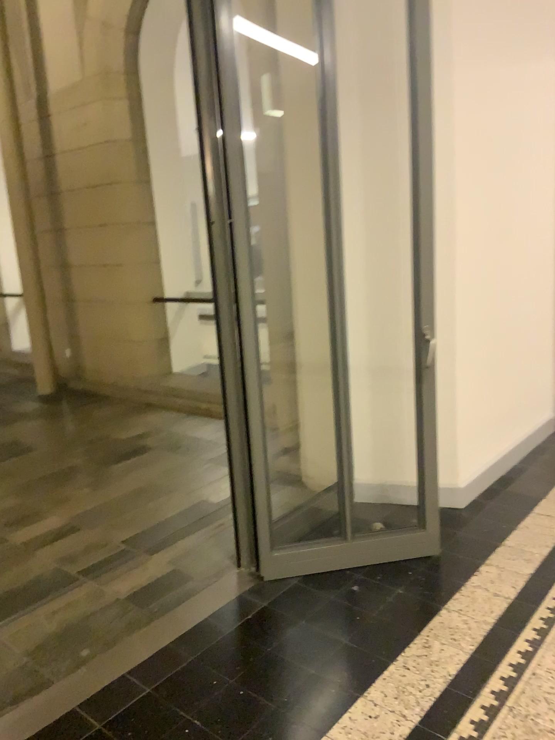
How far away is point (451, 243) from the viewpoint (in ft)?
9.80

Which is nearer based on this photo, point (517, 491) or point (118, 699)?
point (118, 699)

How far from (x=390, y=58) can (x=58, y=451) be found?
361 centimetres

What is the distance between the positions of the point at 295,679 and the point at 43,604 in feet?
3.96

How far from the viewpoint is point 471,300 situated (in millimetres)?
3318

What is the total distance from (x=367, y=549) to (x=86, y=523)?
5.26ft

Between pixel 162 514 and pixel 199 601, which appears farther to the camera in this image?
pixel 162 514

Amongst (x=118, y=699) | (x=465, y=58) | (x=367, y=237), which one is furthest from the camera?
(x=465, y=58)

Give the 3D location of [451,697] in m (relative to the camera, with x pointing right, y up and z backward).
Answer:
(0.56, -1.08, -1.99)

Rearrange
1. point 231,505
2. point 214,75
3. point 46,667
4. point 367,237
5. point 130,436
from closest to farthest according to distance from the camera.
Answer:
point 46,667
point 214,75
point 231,505
point 367,237
point 130,436

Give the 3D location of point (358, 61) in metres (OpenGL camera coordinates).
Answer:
(0.39, 1.41, -2.90)

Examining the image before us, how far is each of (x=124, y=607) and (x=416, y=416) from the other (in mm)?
1487

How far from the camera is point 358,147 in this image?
287cm

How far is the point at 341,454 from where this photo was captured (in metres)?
2.74

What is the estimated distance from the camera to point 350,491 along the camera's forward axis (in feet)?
9.28

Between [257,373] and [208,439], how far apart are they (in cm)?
219

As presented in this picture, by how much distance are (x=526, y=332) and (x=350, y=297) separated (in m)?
1.70

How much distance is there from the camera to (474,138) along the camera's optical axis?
129 inches

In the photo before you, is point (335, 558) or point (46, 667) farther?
point (335, 558)

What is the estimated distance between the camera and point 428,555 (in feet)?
9.24

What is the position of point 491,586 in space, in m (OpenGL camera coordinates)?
(0.89, -0.93, -2.56)

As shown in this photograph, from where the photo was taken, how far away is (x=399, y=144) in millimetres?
3051

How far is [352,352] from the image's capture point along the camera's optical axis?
3.08 meters
